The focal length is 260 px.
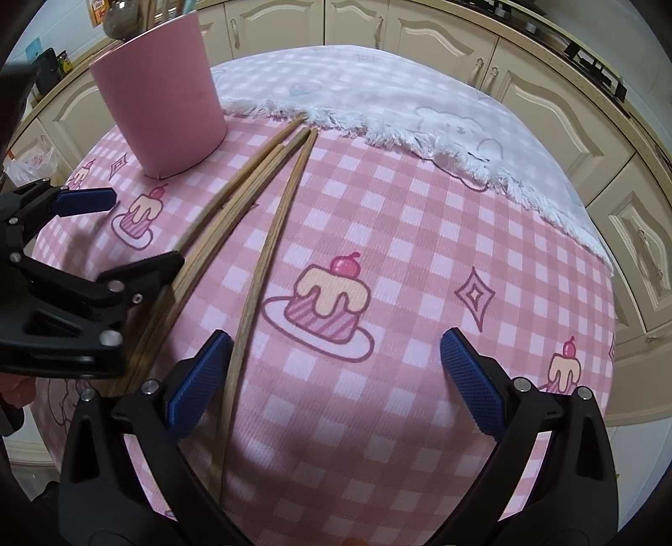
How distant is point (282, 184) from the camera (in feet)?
0.502

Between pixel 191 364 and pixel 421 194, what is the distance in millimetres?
152

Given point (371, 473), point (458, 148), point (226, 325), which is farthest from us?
point (458, 148)

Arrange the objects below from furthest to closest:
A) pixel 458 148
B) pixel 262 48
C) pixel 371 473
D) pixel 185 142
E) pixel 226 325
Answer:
1. pixel 262 48
2. pixel 458 148
3. pixel 185 142
4. pixel 226 325
5. pixel 371 473

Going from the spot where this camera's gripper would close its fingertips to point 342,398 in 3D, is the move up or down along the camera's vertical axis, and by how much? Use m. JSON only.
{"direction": "down", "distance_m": 0.025}

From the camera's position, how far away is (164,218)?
0.463ft

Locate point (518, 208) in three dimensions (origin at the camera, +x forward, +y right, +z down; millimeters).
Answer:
(154, 131, -37)

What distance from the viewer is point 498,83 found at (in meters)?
0.442

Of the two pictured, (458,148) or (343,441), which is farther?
(458,148)

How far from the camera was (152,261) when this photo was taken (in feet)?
0.337

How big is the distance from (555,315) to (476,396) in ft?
0.327

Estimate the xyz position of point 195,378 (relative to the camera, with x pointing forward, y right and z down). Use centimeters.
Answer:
(7.4, -5.1, 4.2)

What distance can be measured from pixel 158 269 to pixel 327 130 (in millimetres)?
148

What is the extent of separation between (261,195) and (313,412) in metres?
0.122

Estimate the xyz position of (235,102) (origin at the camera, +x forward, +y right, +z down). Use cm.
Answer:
(19.2, -9.3, -14.2)

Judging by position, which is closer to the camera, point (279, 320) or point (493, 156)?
point (279, 320)

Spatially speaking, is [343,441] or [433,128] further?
[433,128]

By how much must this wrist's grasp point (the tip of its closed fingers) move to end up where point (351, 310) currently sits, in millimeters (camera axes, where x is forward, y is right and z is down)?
(-9, 5, -12)

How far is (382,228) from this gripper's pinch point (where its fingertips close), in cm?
5.9

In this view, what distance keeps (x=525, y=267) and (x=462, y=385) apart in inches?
3.71

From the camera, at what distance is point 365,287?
0.126m

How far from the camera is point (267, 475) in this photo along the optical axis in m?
0.083

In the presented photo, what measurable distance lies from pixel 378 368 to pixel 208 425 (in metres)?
0.086

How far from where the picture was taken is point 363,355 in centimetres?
11.1

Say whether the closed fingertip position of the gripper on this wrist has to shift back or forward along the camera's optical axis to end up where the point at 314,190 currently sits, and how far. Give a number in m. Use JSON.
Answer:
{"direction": "forward", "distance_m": 0.022}

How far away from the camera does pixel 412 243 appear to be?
137mm

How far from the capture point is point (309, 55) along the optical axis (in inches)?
9.80
